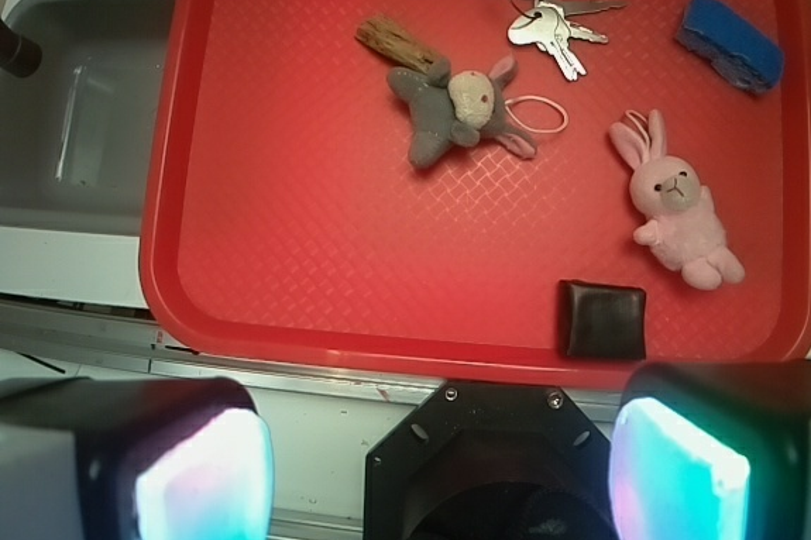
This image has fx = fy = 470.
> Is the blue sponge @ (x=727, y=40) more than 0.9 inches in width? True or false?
true
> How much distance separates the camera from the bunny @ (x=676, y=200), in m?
0.262 meters
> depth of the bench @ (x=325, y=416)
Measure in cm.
29.3 centimeters
